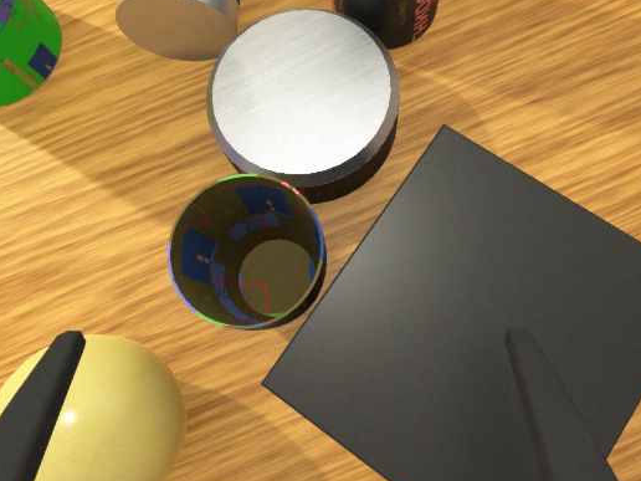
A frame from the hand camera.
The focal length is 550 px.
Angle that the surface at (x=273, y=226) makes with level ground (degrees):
78
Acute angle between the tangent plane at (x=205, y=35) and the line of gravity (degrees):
0
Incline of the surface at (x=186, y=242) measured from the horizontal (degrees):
87
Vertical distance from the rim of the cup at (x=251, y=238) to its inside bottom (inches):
2.5
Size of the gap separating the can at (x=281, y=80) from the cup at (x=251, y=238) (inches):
0.4
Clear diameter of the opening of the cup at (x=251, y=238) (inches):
2.1
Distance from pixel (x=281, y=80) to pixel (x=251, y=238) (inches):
2.8
